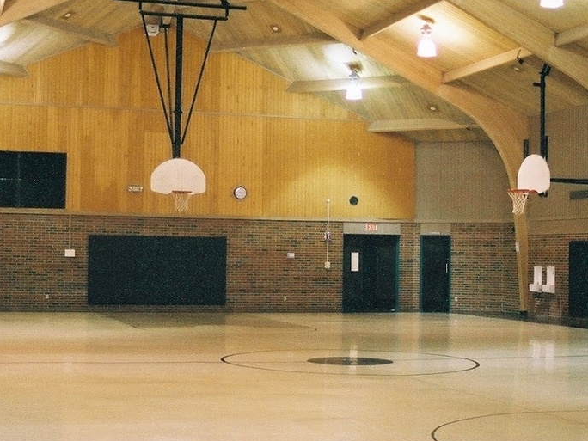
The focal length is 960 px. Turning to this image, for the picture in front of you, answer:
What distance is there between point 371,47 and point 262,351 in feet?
27.1

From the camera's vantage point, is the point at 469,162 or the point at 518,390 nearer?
the point at 518,390

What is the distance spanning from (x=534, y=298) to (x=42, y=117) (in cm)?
1237

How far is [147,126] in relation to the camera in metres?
23.1

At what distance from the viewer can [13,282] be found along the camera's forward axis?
22.5m

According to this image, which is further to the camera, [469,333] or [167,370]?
[469,333]

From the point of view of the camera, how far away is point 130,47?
22969 mm

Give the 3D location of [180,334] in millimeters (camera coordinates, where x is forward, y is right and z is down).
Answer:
(16786, -2010, 2018)

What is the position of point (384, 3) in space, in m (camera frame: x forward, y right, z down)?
(18.05, 1.69, -4.07)

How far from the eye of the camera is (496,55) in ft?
62.8

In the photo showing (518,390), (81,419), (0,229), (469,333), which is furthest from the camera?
(0,229)

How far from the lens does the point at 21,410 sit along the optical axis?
837 centimetres

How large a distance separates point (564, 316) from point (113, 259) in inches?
419

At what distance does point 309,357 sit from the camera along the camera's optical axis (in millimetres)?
13179

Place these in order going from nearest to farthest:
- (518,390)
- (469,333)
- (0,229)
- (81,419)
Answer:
(81,419), (518,390), (469,333), (0,229)

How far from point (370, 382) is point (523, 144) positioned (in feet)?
40.4

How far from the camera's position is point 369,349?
14.5 m

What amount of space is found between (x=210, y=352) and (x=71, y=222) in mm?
10013

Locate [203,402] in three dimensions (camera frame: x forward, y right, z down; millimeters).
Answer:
(8985, -857, 1723)

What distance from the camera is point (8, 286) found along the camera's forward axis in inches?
884

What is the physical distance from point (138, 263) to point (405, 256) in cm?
690

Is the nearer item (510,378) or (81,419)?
(81,419)

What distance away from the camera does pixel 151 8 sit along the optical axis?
69.7 feet
